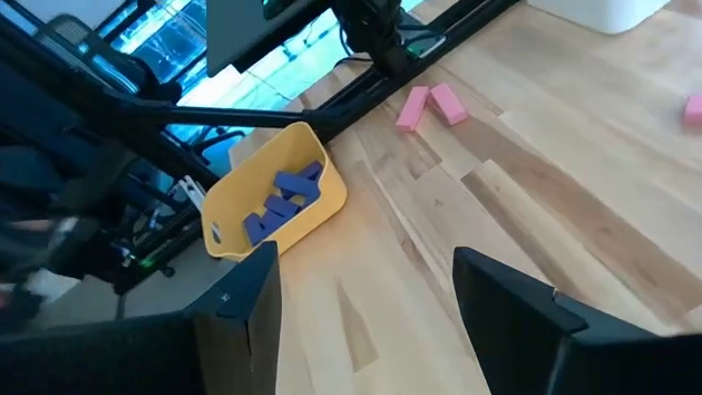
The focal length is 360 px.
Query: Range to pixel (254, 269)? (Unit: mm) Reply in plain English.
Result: The distance from the camera to pixel (254, 269) is 87 millimeters.
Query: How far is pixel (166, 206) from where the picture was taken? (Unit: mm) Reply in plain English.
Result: The distance between the lens and pixel (166, 206) is 2310 millimeters.
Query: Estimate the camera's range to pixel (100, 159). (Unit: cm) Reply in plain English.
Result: From where the picture was taken, pixel (100, 159) is about 191.4 centimeters away.
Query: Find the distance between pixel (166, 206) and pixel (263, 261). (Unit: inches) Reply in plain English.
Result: Pixel (166, 206) and pixel (263, 261) sit about 98.4 inches from each other.
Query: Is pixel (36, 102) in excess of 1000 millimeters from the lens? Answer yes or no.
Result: yes
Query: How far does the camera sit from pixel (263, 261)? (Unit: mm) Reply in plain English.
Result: Pixel (263, 261) is at a depth of 91 millimeters.
